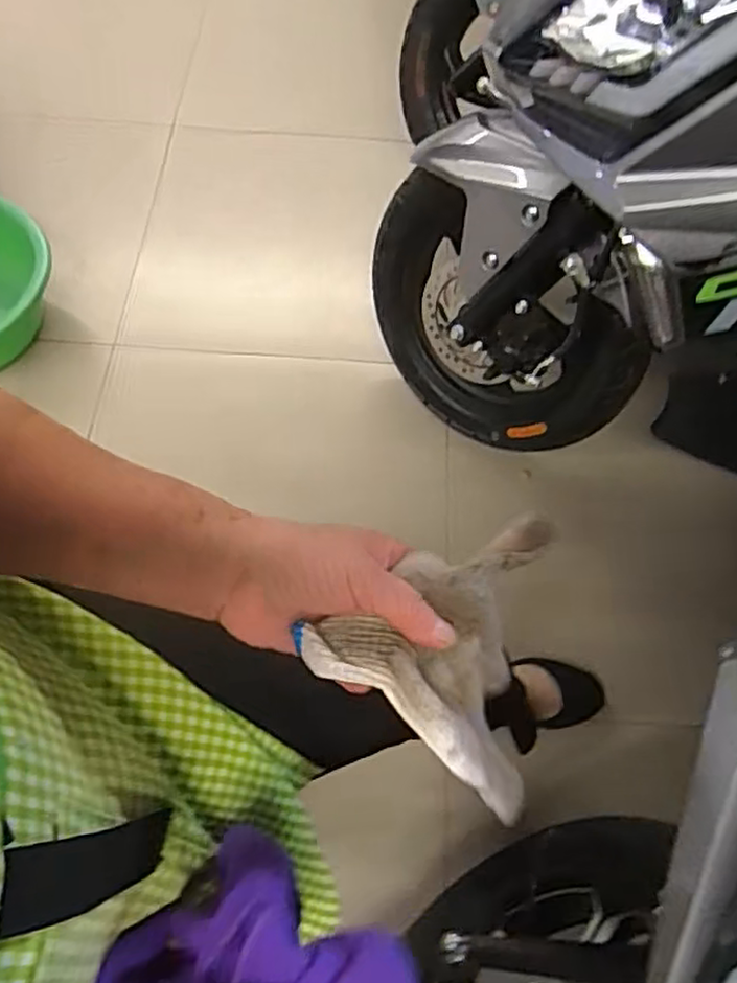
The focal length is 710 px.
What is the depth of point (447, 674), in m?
0.349
